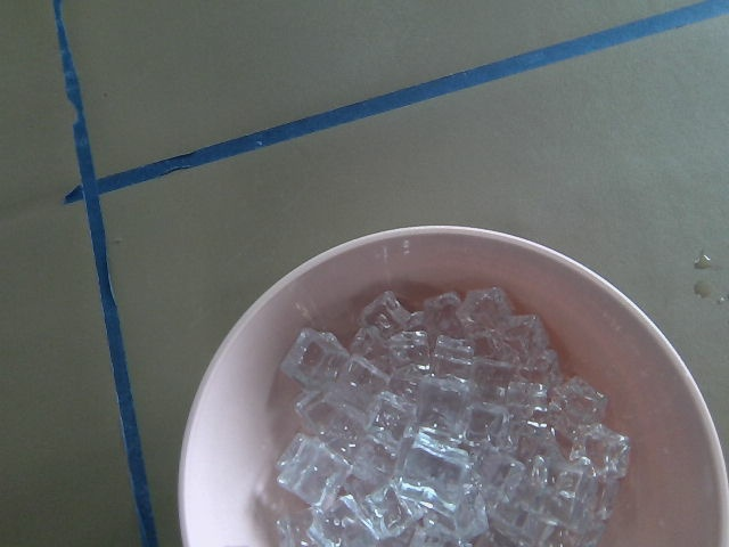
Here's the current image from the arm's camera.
Operator: I'd like the distance from the camera to pixel 306,388.
Robot: Approx. 26.2 cm.
Operator: Compared with pixel 95,236, is pixel 671,530 farther from the camera? Reply YES or NO.
Robot: NO.
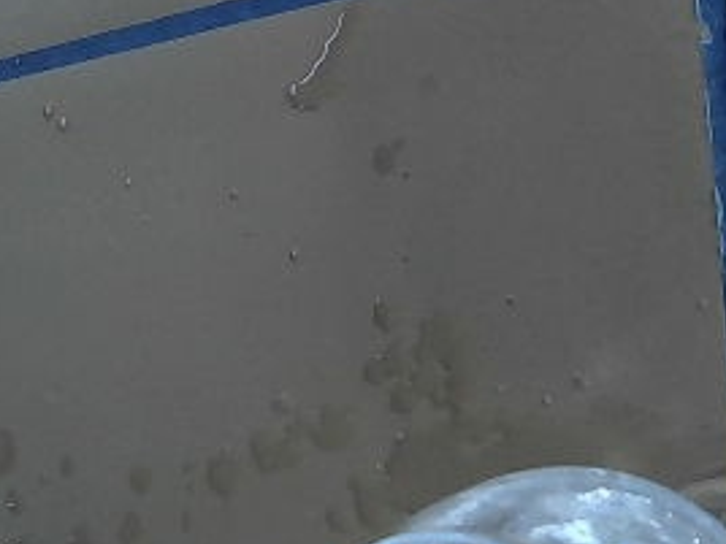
Operator: I'd like the distance from the camera to pixel 600,385.
Robot: Approx. 37.9 cm.
Operator: Compared with pixel 63,87, is pixel 348,225 farther from the camera? Reply YES or NO.
Robot: NO.
